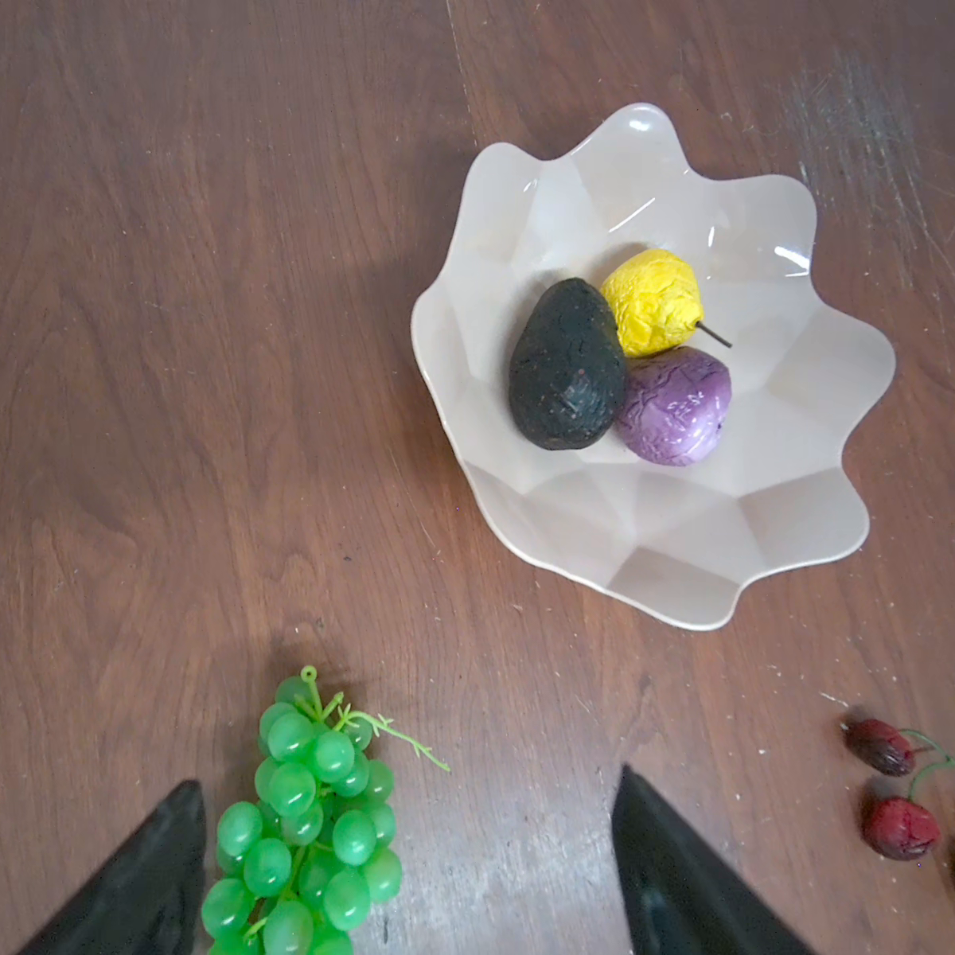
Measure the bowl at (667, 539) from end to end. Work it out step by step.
True size ~ 23.2 cm
Endpoints: (544, 161), (764, 576)
Apparent size = sqrt((764 - 544)**2 + (576 - 161)**2) = 470 px
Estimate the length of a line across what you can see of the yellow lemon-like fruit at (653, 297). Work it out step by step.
True size ~ 5.2 cm
Endpoints: (637, 254), (671, 347)
Apparent size = sqrt((671 - 637)**2 + (347 - 254)**2) = 99 px
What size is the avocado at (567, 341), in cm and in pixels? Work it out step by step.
True size ~ 8.5 cm
Endpoints: (567, 279), (567, 449)
Apparent size = 449 - 279 = 170 px
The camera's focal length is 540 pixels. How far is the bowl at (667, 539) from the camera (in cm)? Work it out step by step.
Distance from the camera = focal length * true size / apparent size = 540 * 23.2 / 470 = 26.7 cm
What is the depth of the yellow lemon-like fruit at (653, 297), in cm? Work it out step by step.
Distance from the camera = focal length * true size / apparent size = 540 * 5.2 / 99 = 28.4 cm
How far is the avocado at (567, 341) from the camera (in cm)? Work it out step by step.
Distance from the camera = focal length * true size / apparent size = 540 * 8.5 / 170 = 27.0 cm
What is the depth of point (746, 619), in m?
0.318
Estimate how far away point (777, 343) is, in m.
0.316
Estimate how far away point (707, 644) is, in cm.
31.1
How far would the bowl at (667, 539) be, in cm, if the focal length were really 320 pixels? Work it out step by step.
Distance from the camera = focal length * true size / apparent size = 320 * 23.2 / 470 = 15.8 cm
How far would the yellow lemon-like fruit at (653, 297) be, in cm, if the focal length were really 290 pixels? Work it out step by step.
Distance from the camera = focal length * true size / apparent size = 290 * 5.2 / 99 = 15.2 cm
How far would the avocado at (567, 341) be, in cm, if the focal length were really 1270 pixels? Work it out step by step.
Distance from the camera = focal length * true size / apparent size = 1270 * 8.5 / 170 = 63.5 cm
